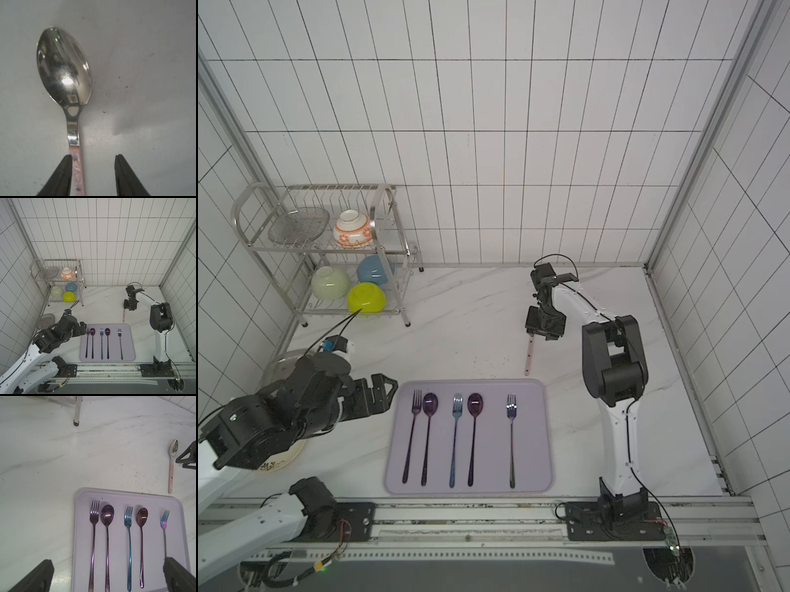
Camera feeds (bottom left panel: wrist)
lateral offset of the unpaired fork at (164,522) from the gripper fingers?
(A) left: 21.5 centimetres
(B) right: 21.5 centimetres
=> (B) right: 21.5 centimetres
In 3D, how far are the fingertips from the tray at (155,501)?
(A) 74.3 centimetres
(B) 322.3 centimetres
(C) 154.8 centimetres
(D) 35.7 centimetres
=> (D) 35.7 centimetres
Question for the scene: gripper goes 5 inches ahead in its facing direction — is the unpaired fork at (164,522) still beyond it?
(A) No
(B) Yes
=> (B) Yes
